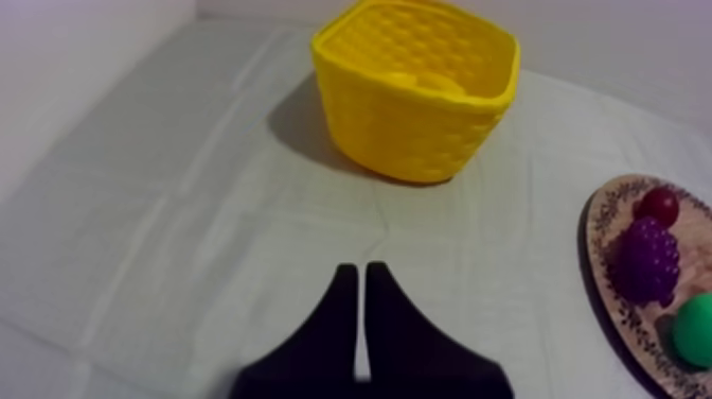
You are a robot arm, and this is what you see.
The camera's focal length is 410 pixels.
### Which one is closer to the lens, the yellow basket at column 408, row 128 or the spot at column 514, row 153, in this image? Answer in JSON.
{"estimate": "yellow basket at column 408, row 128"}

